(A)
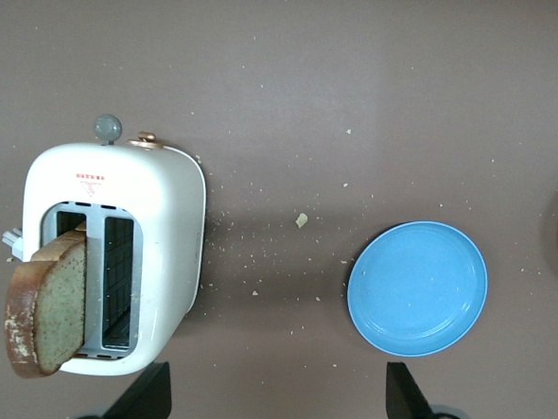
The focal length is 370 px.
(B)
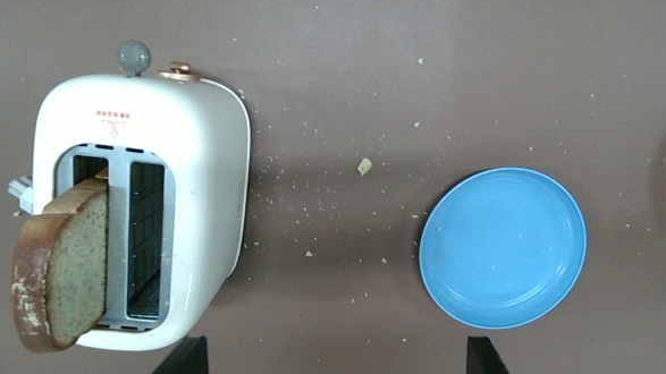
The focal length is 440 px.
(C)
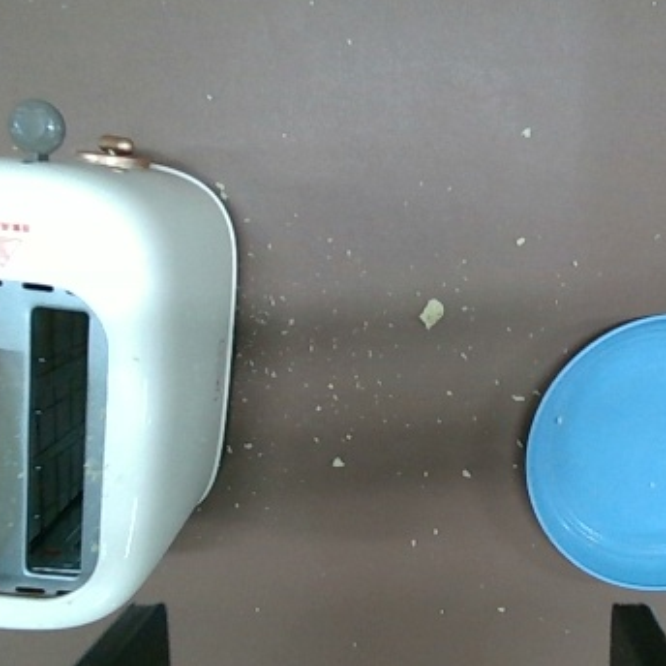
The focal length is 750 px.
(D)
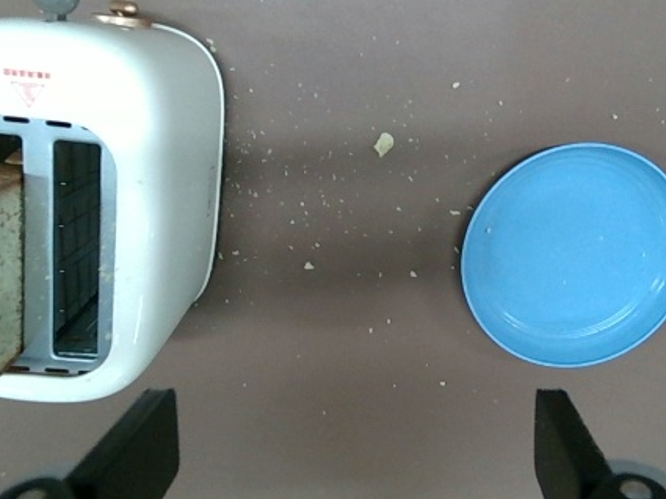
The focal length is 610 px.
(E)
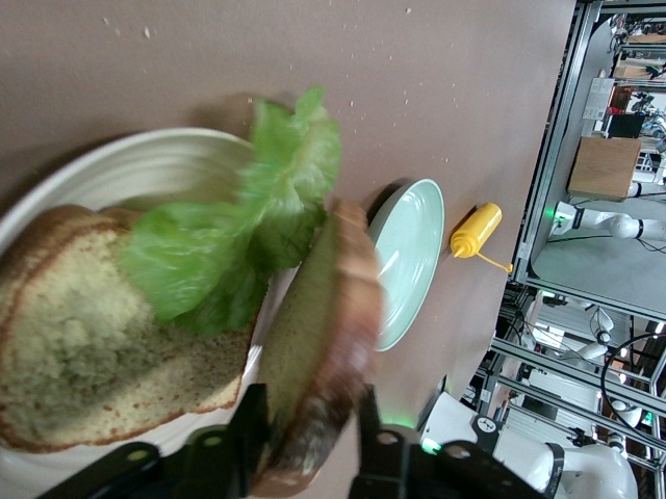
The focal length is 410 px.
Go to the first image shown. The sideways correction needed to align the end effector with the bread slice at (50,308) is 18.7 cm left.
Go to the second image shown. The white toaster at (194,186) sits 21.6 cm from the gripper's fingertips.
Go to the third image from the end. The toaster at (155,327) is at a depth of 34.0 cm.
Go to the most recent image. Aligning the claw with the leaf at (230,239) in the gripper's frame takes 4.3 cm left and 6.6 cm up.
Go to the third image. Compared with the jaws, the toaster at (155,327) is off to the left.
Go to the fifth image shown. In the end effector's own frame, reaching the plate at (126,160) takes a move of 8.2 cm left, 10.2 cm up and 2.1 cm forward.
